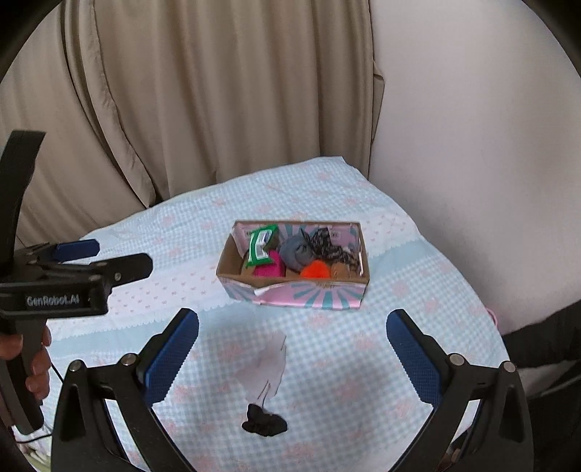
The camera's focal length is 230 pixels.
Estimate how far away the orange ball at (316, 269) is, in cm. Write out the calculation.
Actual span ≈ 5.8 cm
Endpoints: (303, 269), (329, 269)
Span in the image = 329 - 303 = 26 px
Distance = focal length * actual span / span in the image = 230 * 5.8 / 26 = 51.3 cm
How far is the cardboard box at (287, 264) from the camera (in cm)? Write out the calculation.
Actual span ≈ 31.2 cm
Endpoints: (218, 263), (368, 266)
Span in the image = sqrt((368 - 218)^2 + (266 - 263)^2) = 150 px
Distance = focal length * actual span / span in the image = 230 * 31.2 / 150 = 47.8 cm
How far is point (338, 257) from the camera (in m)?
0.49
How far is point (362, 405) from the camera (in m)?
0.33
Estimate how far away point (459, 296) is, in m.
0.45
